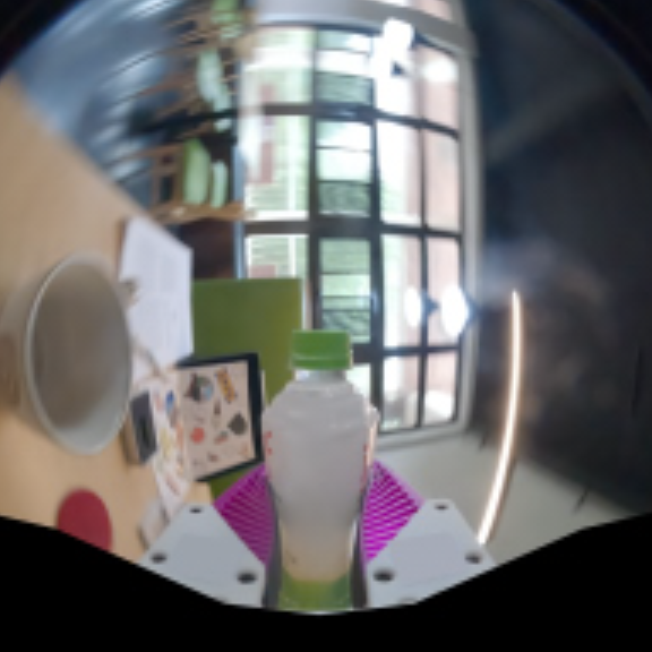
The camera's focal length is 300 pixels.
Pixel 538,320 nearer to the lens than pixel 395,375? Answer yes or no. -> Yes.
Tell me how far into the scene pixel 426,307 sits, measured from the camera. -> 2.47 meters.
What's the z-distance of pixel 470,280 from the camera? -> 3.16 meters.
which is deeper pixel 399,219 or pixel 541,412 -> Pixel 399,219.
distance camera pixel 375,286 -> 3.21 meters.
